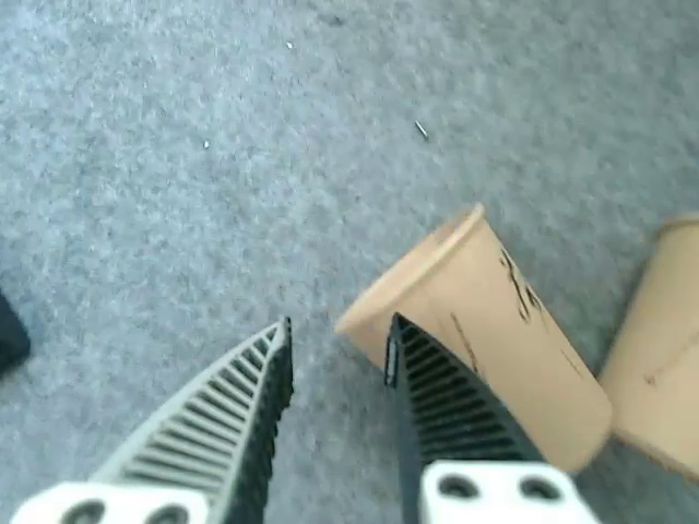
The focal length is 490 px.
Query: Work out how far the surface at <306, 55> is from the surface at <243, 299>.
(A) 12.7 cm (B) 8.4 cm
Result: A
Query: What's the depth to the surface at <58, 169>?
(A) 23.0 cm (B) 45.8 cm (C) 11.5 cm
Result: A
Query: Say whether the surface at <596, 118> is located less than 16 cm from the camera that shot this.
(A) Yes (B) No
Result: B
